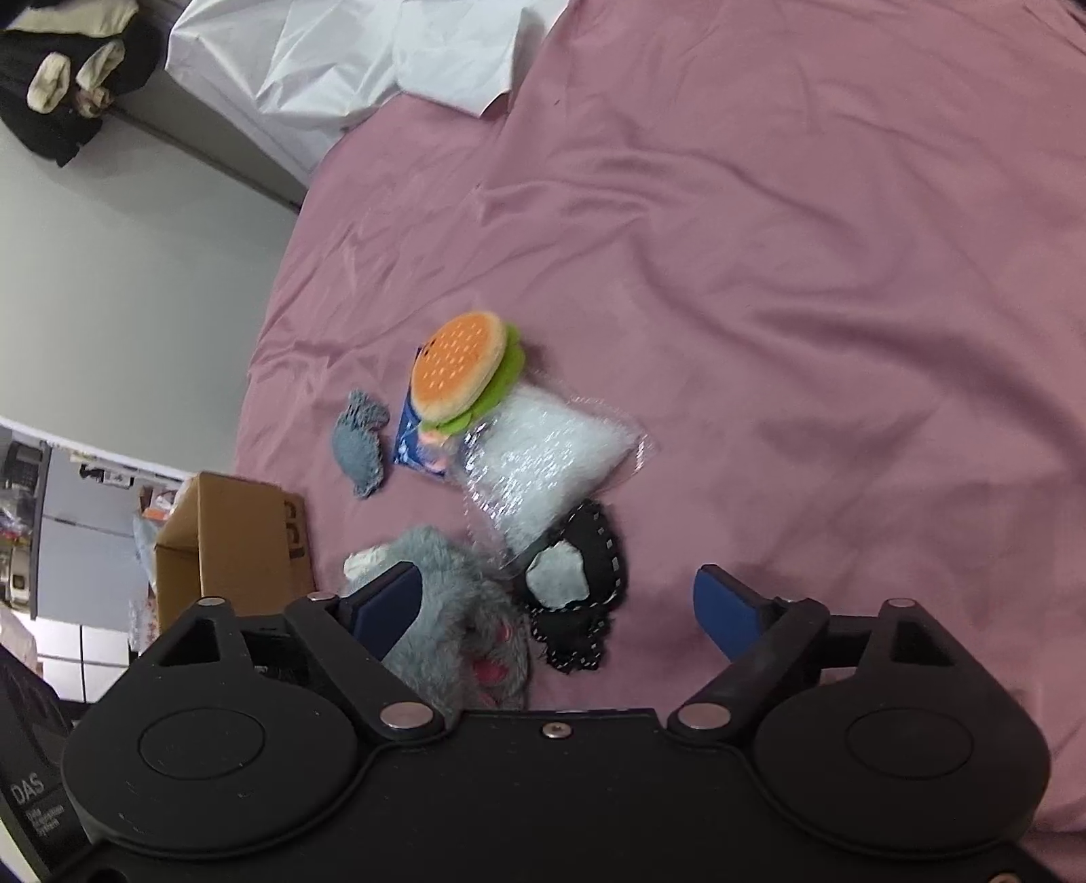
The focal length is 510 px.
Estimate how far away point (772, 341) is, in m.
0.18
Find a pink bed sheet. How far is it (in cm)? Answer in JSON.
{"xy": [797, 234], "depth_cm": 18.4}
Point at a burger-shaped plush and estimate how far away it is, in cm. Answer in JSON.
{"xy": [465, 369], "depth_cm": 22.0}
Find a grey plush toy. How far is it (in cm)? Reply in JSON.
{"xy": [356, 445], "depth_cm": 31.4}
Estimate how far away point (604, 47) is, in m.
0.30
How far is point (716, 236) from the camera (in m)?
0.21
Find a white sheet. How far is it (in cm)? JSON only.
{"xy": [296, 72], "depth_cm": 47.1}
